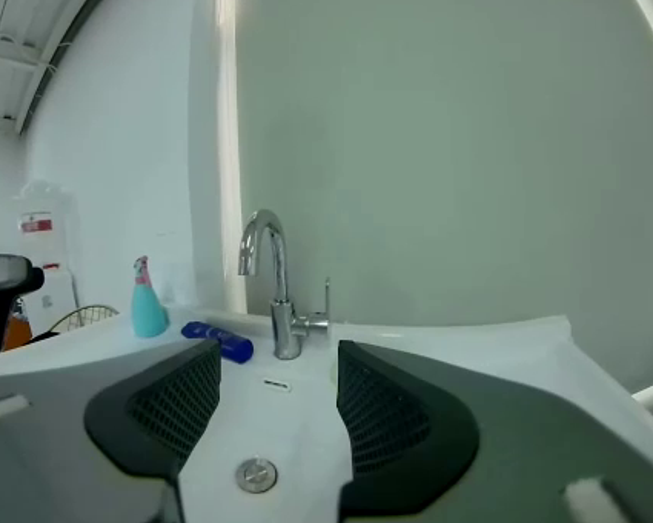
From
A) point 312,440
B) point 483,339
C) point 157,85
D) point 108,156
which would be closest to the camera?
point 312,440

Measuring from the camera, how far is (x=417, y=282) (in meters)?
0.544

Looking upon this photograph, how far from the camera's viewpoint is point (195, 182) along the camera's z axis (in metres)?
0.482

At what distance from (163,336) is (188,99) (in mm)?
596

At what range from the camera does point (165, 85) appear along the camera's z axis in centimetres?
43.1

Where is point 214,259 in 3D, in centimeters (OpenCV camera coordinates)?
(-29.0, -0.2, 55.8)

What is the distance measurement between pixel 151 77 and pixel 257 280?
0.714 meters

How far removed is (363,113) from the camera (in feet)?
1.640

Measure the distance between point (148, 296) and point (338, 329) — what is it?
43.3 centimetres

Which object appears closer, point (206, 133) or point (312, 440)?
point (312, 440)

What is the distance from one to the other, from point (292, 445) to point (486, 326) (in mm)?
338

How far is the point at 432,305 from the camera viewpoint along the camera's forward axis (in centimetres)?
54.3

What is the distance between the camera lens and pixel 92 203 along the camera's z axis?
2.022ft

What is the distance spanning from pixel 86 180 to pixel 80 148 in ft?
0.692

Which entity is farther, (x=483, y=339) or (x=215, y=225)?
(x=215, y=225)

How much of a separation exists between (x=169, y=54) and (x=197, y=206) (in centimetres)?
48.6

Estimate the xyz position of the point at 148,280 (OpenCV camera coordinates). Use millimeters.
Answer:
(-406, 55, 439)

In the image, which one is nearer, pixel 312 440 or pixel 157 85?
pixel 312 440

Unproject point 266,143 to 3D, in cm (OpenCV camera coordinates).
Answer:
(-15.8, -32.5, 57.3)

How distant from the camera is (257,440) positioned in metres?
0.250

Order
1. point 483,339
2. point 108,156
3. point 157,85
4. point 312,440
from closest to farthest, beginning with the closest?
point 312,440, point 483,339, point 157,85, point 108,156

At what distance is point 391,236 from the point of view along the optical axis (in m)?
0.540

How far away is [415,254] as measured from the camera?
534 mm
